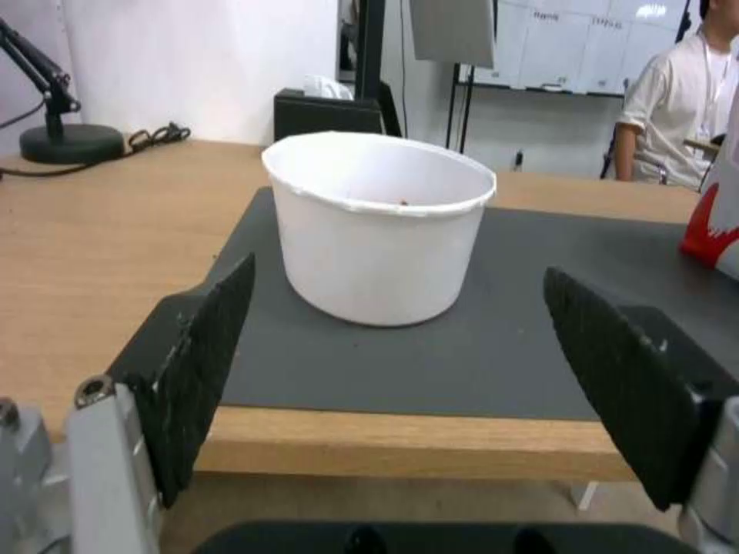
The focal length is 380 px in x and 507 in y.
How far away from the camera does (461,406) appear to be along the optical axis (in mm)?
294

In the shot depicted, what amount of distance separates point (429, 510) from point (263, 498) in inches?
19.21

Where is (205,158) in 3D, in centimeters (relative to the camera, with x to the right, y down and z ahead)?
(-31.3, -16.7, 70.6)

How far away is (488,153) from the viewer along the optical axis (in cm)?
305.2

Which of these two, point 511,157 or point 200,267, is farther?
point 511,157

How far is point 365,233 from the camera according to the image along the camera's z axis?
0.30m

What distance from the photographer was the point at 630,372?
88 millimetres

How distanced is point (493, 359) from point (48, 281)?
431 mm

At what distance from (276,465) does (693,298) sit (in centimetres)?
50.6

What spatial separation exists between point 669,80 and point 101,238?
7.704 ft

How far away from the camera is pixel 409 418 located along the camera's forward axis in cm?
28.3

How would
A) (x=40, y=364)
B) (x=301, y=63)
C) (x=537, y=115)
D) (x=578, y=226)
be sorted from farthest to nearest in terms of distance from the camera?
(x=537, y=115) > (x=301, y=63) > (x=578, y=226) > (x=40, y=364)

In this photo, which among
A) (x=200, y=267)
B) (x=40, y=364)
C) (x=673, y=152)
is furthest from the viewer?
(x=673, y=152)

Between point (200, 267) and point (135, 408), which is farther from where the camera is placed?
point (200, 267)

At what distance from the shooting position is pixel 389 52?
9.033 feet

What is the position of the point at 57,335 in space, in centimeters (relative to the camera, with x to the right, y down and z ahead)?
(-26.2, 3.7, 30.9)

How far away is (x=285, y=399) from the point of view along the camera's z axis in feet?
0.92

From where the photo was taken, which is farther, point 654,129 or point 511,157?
point 511,157

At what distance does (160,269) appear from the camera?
1.305 feet

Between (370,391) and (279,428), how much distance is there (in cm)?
7.2

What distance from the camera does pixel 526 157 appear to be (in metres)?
3.08

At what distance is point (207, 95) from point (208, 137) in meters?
0.07

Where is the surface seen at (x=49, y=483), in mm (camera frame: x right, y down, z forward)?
(-62, 30, 72)
